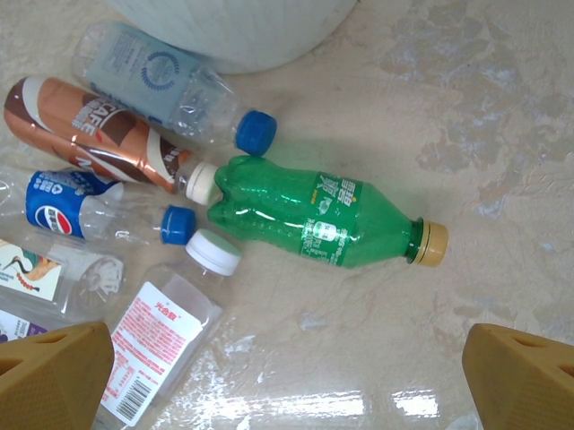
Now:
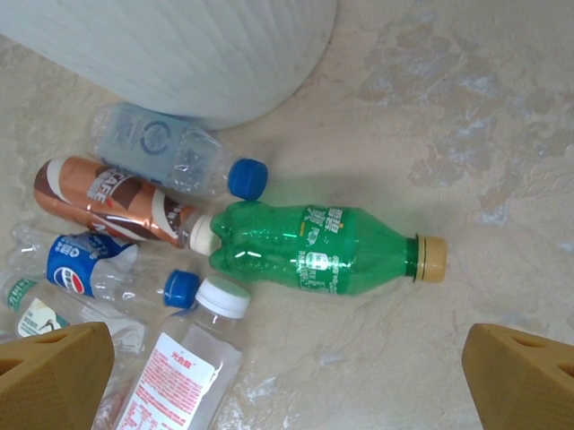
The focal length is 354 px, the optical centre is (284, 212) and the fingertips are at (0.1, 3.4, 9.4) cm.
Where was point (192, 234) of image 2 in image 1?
[190, 181]
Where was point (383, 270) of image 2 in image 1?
[385, 248]
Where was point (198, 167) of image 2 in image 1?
[206, 111]
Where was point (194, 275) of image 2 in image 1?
[190, 213]
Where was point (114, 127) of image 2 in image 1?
[110, 50]
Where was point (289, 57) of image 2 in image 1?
[321, 9]
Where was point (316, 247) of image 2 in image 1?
[326, 217]
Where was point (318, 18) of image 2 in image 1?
out of view
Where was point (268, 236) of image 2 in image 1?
[277, 198]
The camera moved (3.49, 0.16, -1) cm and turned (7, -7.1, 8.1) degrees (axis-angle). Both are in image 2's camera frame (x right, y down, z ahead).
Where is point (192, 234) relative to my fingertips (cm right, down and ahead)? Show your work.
Match in image 1: (190, 181)
Lens distortion: small
Corrected for the turn = (190, 181) rotated by (-7, 7.1, -8.1) degrees = (235, 235)
Parallax in x = 235 - 192 = 43 px
Pixels from centre = 235 - 284 = -49 px
Depth = (focal length * move right - pixels from centre * move ahead) / parallax = (354 * 3.49 - (-49) * (-1)) / 43 = (1235.46 - 49) / 43 = 1186.46 / 43 = 27.6 cm
Right of the camera = (x - centre x) * depth / focal length = (192 - 284) * 27.6 / 354 = -7.2 cm
Down from the camera = (y - centre y) * depth / focal length = (234 - 212) * 27.6 / 354 = 1.7 cm
From the fingertips = (right, down, depth) - fingertips = (-7.2, 1.7, 27.6) - (0.1, 3.4, 9.4) = (-7.3, -1.7, 18.2) cm
Is that point where the fingertips would close? no
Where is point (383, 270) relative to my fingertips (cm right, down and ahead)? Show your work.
Match in image 1: (385, 248)
Lens distortion: small
Corrected for the turn = (385, 248) rotated by (-7, 7.1, -8.1) degrees = (444, 276)
Parallax in x = 444 - 383 = 61 px
Pixels from centre = 444 - 284 = 160 px
Depth = (focal length * move right - pixels from centre * move ahead) / parallax = (354 * 3.49 - 160 * (-1)) / 61 = (1235.46 - (-160)) / 61 = 1395.46 / 61 = 22.9 cm
Right of the camera = (x - centre x) * depth / focal length = (383 - 284) * 22.9 / 354 = 6.4 cm
Down from the camera = (y - centre y) * depth / focal length = (270 - 212) * 22.9 / 354 = 3.8 cm
From the fingertips = (right, down, depth) - fingertips = (6.4, 3.8, 22.9) - (0.1, 3.4, 9.4) = (6.3, 0.4, 13.5) cm
Is that point where the fingertips would close? no
